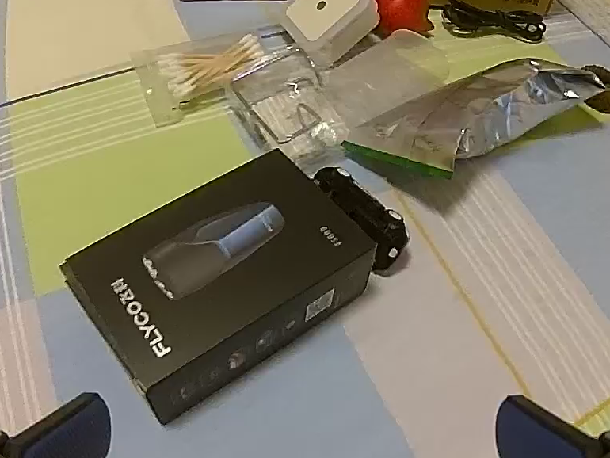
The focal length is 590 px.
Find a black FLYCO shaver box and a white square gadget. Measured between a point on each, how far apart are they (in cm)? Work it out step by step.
Black FLYCO shaver box: pixel (219, 286), depth ≈ 25.8 cm
White square gadget: pixel (325, 10), depth ≈ 40.6 cm
Gap in the image plane ≈ 20.0 cm
Depth gap = 40.6 − 25.8 = 14.8 cm
Total distance = √(gap in the image plane² + depth gap²) = √(20.0² + 14.8²) = 24.9 cm
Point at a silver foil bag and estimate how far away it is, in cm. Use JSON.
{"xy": [503, 111], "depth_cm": 33.2}
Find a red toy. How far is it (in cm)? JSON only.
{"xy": [402, 5], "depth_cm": 41.9}
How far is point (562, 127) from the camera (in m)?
0.407
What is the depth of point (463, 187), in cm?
36.4
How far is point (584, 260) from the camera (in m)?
0.338
